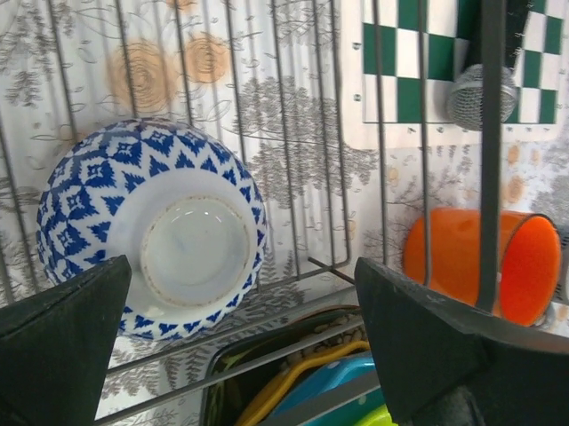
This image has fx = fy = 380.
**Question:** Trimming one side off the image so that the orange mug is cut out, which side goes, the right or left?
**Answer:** Right.

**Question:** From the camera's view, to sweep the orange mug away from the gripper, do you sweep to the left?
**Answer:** No.

